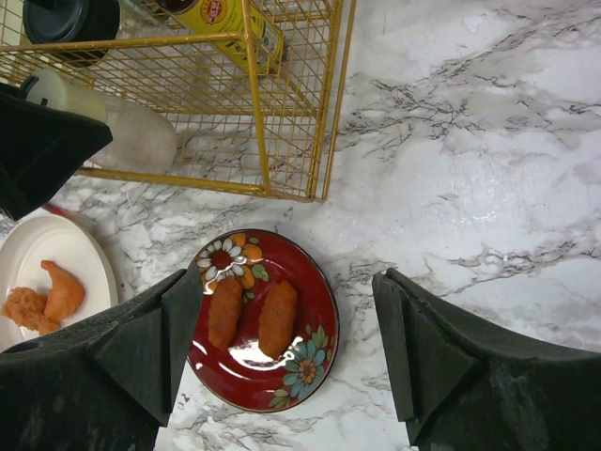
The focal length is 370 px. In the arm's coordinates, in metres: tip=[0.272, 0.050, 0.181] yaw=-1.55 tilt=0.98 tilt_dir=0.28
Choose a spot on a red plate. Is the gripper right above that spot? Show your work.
Red plate: at (255, 382)
Where the gripper would land: (371, 263)
Gap right in the image ≈ -0.104 m
Gap up in the image ≈ -0.106 m
Image right, in the arm's axes = (cos(yaw), sin(yaw)) = (cos(-1.55), sin(-1.55)) = (0.021, -1.000)
Image up, in the arm's axes = (-sin(yaw), cos(yaw)) = (1.000, 0.021)
Move = gap right × image right + gap up × image up = -0.104 × (0.021, -1.000) + (-0.106) × (1.000, 0.021) = (-0.108, 0.102) m
New position = tip + move = (0.272, 0.050) + (-0.108, 0.102) = (0.164, 0.152) m
Length of the move = √((-0.108)² + 0.102²) = 0.149 m
Lined up (within 0.02 m)? 0.149 ≥ 0.02, so no
